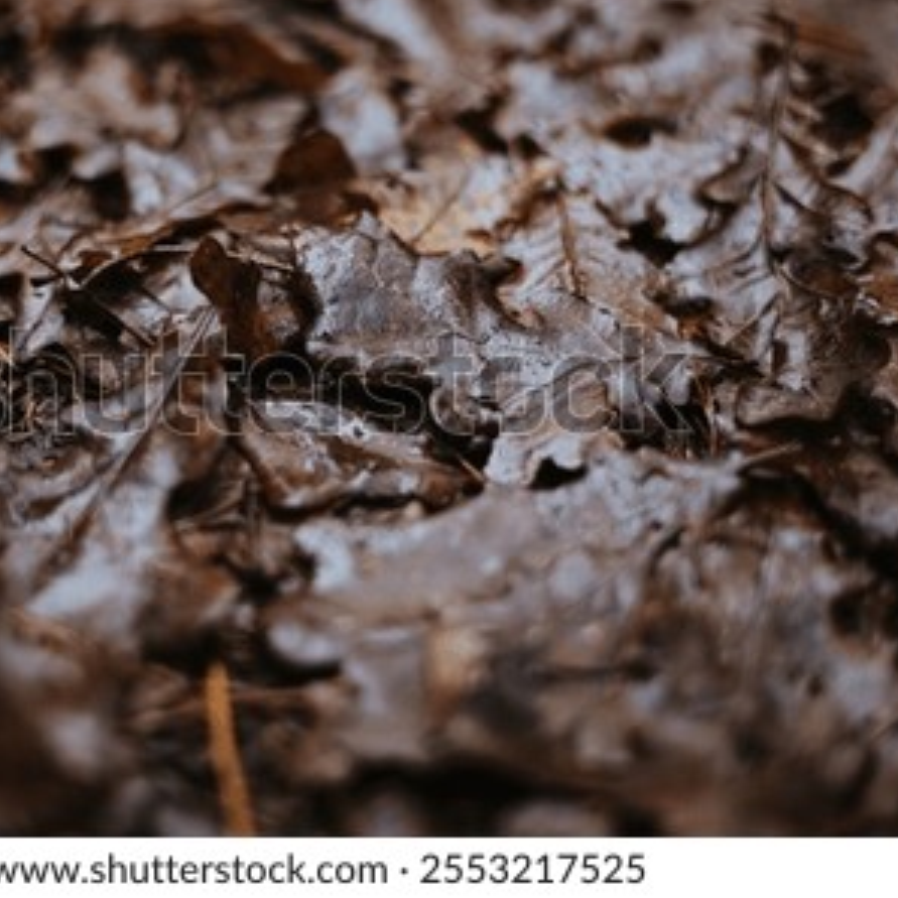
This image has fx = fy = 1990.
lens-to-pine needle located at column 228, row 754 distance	34 cm
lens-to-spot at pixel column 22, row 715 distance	34 cm
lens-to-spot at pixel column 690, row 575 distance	36 cm
